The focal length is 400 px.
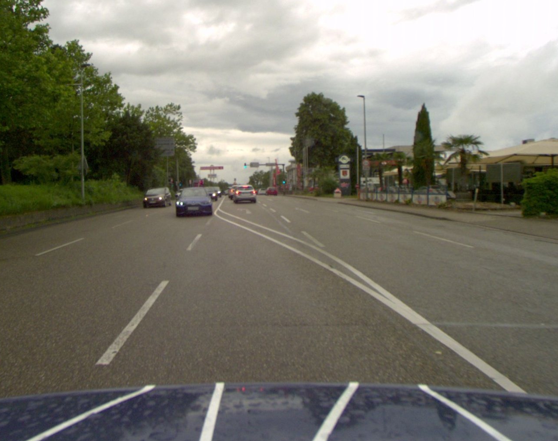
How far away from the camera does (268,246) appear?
10702 mm

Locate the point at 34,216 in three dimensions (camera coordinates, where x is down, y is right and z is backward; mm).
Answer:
(-149, -10491, -15616)

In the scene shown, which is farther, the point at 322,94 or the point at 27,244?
the point at 322,94

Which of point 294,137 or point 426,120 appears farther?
point 294,137

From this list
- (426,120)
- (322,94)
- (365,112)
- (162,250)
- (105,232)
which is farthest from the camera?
(322,94)

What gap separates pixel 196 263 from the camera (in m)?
8.46

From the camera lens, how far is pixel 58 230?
1509 centimetres

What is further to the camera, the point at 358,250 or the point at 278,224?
the point at 278,224

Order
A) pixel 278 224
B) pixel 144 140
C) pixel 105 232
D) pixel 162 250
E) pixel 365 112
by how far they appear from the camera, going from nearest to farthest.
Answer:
1. pixel 162 250
2. pixel 105 232
3. pixel 278 224
4. pixel 365 112
5. pixel 144 140

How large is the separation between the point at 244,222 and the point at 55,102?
31.3ft

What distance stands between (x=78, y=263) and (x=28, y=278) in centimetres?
156

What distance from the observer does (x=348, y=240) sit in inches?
470

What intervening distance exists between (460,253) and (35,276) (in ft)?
31.5

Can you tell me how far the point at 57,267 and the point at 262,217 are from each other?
11486mm

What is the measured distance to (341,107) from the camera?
71.0 metres

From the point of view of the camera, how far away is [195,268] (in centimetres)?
796

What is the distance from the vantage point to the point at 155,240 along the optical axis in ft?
38.5

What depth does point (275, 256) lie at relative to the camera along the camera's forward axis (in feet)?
30.5

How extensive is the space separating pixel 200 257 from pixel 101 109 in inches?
799

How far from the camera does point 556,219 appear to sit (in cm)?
1642

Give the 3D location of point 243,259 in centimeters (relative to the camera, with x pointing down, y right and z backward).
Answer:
(86, -86, -892)

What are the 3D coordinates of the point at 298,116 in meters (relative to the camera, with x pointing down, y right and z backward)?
(-19.16, 3.13, -72.99)

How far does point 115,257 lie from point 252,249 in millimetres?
3426
